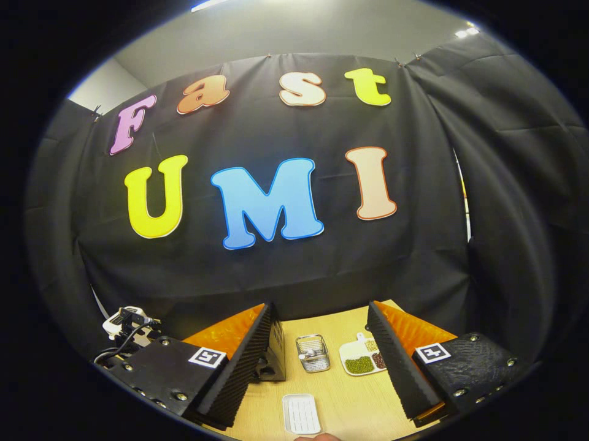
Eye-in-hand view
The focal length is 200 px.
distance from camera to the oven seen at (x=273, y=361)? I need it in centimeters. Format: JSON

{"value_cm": 31.9}

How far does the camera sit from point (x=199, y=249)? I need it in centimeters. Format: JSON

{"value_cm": 59.3}

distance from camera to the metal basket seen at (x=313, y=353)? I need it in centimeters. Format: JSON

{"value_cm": 40.1}

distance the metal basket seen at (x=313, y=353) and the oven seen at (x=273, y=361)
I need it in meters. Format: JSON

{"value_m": 0.136}

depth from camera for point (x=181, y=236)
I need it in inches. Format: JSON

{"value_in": 23.0}

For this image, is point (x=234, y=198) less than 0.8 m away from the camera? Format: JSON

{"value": true}

